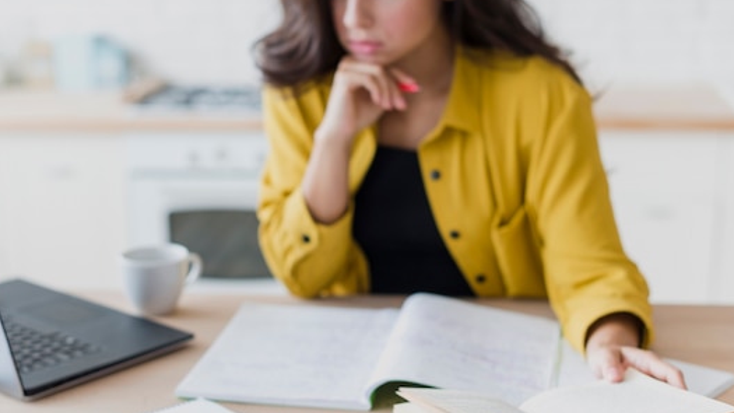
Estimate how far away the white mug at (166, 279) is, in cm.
156.4
